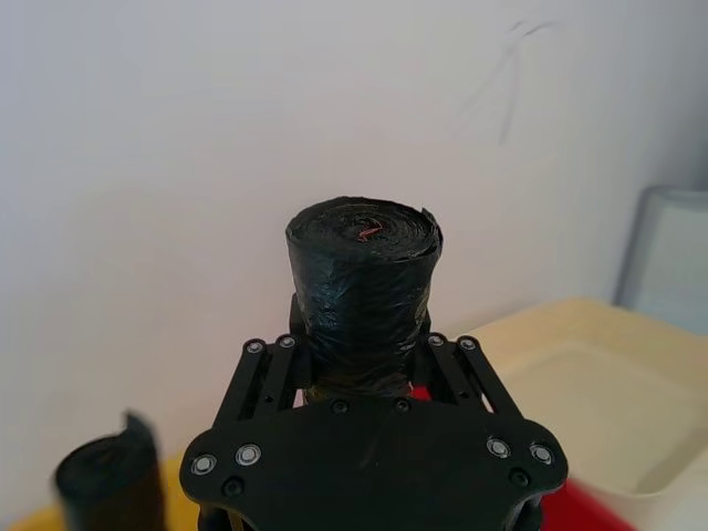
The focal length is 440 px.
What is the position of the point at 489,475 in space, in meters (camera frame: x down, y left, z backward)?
(0.045, -0.030, -0.096)

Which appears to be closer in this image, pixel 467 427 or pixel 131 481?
pixel 467 427

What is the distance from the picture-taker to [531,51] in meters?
0.531

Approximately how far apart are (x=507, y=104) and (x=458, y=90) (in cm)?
8.7

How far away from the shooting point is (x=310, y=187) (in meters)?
0.424

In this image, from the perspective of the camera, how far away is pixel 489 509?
89 mm

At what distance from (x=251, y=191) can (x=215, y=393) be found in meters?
0.202

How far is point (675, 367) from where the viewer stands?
566 mm

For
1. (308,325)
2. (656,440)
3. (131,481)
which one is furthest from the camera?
(656,440)

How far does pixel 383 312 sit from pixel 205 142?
281mm

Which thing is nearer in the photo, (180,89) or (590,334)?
(180,89)

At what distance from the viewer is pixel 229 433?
0.106 metres

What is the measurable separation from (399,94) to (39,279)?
1.186 ft

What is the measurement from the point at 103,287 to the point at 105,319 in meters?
0.028

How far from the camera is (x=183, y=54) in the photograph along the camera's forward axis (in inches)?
12.95

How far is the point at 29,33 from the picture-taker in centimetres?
27.8

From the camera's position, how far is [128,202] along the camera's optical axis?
0.340 metres

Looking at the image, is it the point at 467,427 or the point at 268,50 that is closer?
the point at 467,427

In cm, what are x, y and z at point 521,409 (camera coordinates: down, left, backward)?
(16.8, -20.1, -52.4)

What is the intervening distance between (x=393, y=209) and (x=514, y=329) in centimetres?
50.5

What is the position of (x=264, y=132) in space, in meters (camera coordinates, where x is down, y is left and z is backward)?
(-0.122, 0.079, -0.382)

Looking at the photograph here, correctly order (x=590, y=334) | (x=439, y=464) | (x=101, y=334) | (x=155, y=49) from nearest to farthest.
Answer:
(x=439, y=464)
(x=155, y=49)
(x=101, y=334)
(x=590, y=334)

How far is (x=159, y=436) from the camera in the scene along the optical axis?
414 millimetres
